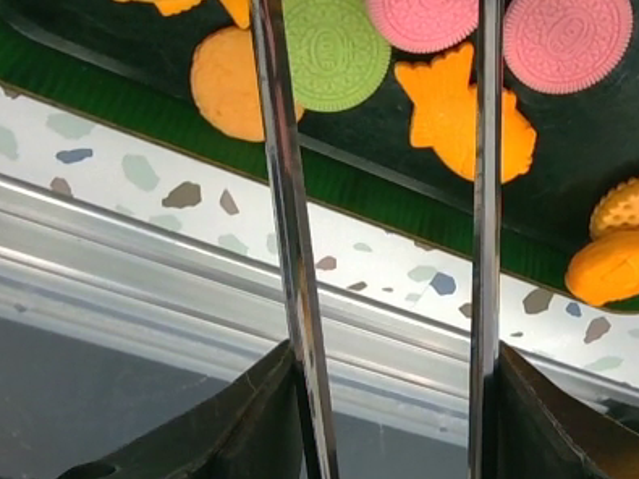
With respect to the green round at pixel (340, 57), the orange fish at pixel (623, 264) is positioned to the right in the frame.
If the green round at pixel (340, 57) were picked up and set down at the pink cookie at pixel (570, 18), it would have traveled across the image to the right.
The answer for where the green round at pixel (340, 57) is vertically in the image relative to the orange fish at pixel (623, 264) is up.
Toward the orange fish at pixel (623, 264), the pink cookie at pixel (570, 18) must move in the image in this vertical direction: down.
